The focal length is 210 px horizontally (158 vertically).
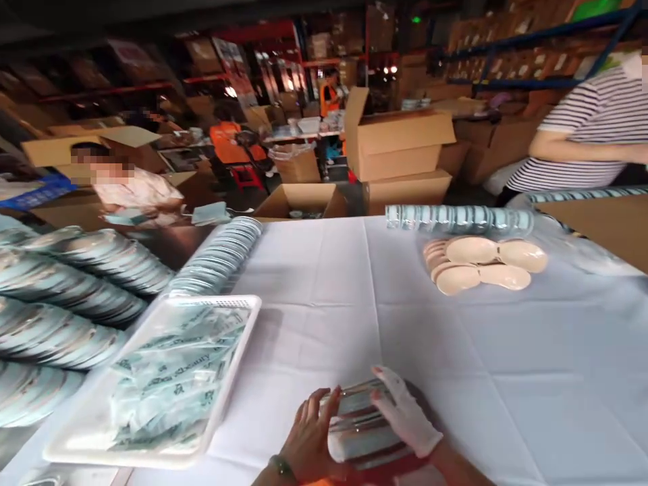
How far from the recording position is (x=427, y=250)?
2.474ft

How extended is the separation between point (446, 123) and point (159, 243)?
2.381 m

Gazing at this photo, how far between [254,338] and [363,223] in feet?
2.479

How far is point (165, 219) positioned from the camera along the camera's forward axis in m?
1.732

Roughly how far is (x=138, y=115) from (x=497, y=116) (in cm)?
492.9

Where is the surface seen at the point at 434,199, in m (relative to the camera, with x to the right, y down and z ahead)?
(0.991, -0.509, 1.867)

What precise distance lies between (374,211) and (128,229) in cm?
192.5

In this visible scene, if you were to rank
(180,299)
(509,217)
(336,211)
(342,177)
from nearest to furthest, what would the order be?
(180,299) → (509,217) → (336,211) → (342,177)

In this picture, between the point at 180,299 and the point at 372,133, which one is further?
the point at 372,133

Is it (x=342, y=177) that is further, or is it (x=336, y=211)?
(x=342, y=177)

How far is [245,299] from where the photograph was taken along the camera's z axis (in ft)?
2.167

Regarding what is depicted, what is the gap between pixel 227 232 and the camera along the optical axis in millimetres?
984

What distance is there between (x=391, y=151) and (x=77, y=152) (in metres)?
1.809

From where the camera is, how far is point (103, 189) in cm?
148.1

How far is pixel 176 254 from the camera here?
189.5 cm

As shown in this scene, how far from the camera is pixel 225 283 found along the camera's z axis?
86.2cm

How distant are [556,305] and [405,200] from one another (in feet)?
4.807

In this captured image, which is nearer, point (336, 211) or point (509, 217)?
point (509, 217)

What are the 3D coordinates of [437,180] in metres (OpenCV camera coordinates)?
(0.940, -0.684, 1.726)

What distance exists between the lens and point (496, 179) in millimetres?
2113

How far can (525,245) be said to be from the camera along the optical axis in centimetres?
61.4

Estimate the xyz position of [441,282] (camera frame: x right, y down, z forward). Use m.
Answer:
(0.385, 0.170, 0.680)

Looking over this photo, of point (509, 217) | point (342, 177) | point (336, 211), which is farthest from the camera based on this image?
point (342, 177)
